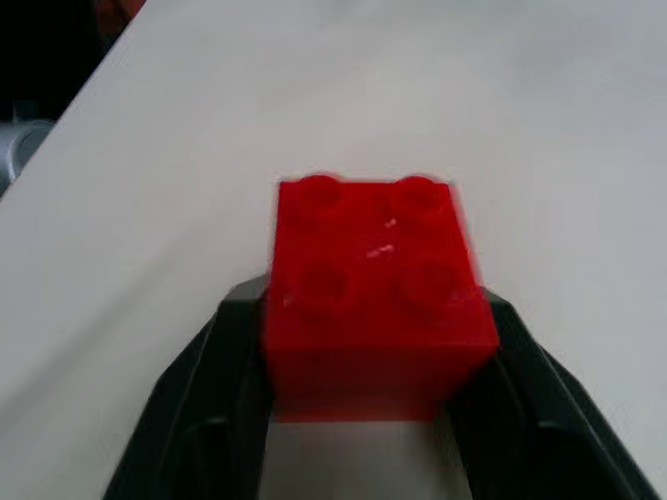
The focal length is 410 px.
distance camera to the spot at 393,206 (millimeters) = 71
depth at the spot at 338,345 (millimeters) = 62
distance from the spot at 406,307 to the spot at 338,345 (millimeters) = 13
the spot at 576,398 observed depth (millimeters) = 61
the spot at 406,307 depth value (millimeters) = 65
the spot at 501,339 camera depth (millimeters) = 68
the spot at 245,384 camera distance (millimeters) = 61
